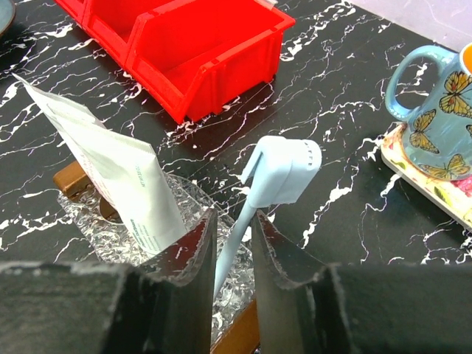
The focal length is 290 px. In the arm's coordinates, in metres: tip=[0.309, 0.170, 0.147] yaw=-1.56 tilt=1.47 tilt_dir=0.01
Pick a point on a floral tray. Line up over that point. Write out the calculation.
Floral tray: pixel (451, 195)
Spot straight below the gripper: (233, 286)
Offset right in the picture: about 0.233 m
Offset up in the picture: about 0.089 m
Picture right, in the arm's axes = (cos(yaw), sin(yaw)) = (cos(-1.56), sin(-1.56)) = (0.011, -1.000)
Picture up, in the arm's axes = (-sin(yaw), cos(yaw)) = (1.000, 0.011)
Move = offset right * picture right + offset up * picture up = 0.233 * (0.011, -1.000) + 0.089 * (1.000, 0.011) = (0.092, -0.232) m
Goal = tip + move = (0.309, 0.170) + (0.092, -0.232) = (0.401, -0.062) m
Length of the move = sqrt(0.092^2 + (-0.232)^2) = 0.250 m
Lined up to begin with (within 0.02 m)? 0.250 >= 0.02, so no
